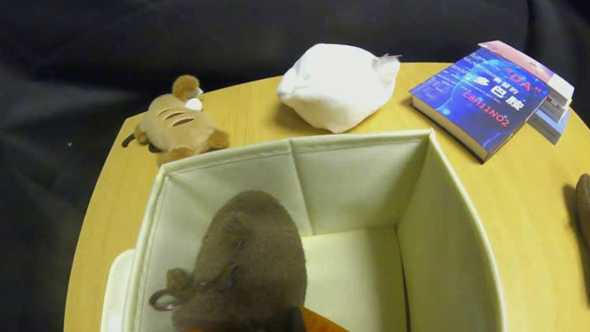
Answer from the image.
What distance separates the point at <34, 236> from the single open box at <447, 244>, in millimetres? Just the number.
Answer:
864
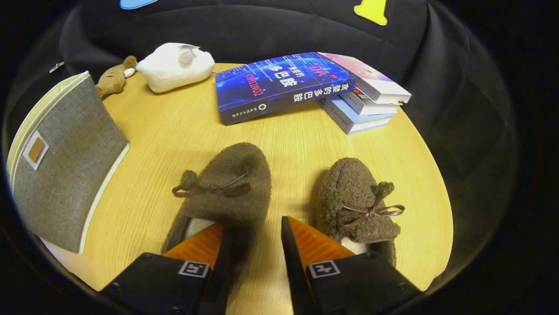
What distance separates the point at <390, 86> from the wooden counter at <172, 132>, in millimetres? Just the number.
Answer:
478
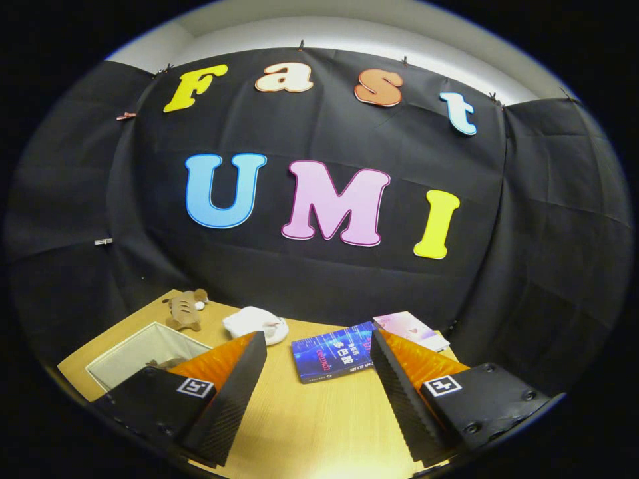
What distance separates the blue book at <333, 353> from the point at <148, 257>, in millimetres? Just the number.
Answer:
930
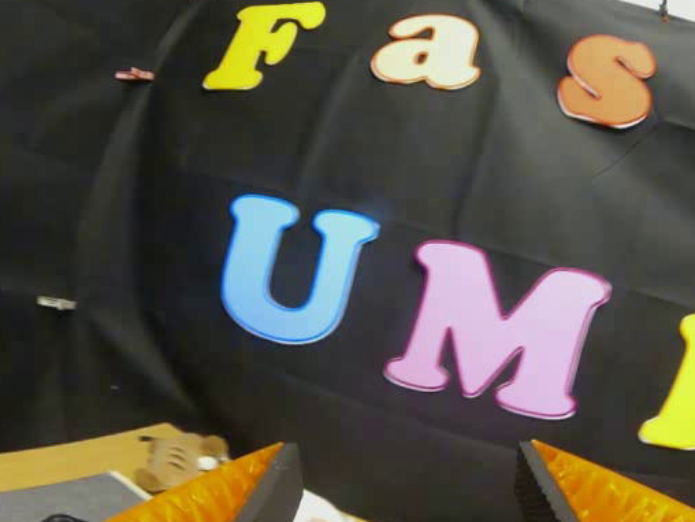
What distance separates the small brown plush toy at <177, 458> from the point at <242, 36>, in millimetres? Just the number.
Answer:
1187
